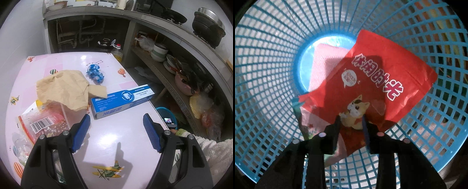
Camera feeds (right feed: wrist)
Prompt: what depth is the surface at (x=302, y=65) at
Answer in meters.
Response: about 0.192 m

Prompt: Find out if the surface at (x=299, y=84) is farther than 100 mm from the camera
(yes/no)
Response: yes

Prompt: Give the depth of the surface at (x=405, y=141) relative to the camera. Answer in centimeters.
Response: about 6.2 cm

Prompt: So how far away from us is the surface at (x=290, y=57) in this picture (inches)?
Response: about 6.5 in

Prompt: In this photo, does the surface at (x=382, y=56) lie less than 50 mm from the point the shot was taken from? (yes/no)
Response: no

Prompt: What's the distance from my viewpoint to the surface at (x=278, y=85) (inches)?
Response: about 6.2 in

